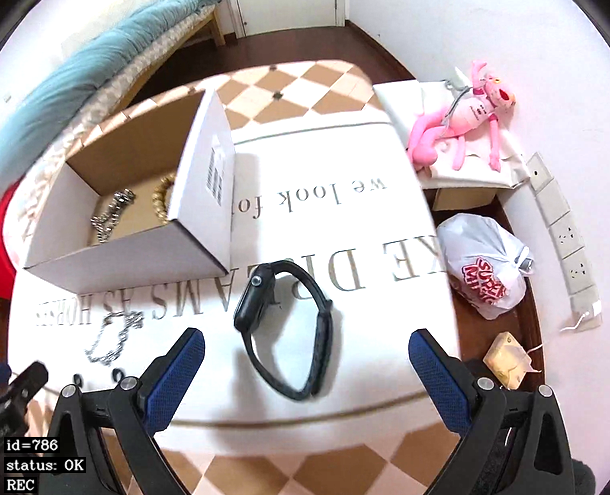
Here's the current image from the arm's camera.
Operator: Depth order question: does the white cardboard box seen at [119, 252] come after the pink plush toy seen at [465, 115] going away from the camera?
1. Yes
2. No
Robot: 2. No
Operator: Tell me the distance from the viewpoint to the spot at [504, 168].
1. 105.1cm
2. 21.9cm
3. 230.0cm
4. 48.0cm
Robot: 4. 48.0cm
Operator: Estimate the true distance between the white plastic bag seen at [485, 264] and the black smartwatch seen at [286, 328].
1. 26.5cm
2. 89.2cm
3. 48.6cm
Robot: 3. 48.6cm
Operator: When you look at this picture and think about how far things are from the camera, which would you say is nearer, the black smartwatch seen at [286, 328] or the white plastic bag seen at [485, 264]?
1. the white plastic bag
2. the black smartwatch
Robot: 2. the black smartwatch
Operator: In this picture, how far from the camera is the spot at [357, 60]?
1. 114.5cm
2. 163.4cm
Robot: 1. 114.5cm
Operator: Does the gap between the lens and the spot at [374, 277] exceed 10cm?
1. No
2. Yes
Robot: 2. Yes
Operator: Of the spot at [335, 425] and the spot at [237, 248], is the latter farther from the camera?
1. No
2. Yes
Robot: 2. Yes
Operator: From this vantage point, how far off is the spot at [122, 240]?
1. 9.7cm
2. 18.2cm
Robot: 1. 9.7cm
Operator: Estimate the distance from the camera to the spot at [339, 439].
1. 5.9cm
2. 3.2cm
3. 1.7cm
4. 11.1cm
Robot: 4. 11.1cm
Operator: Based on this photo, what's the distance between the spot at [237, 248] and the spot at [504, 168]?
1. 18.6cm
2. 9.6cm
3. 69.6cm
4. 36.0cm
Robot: 3. 69.6cm
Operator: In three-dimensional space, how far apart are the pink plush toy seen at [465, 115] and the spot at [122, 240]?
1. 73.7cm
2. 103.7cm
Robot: 1. 73.7cm
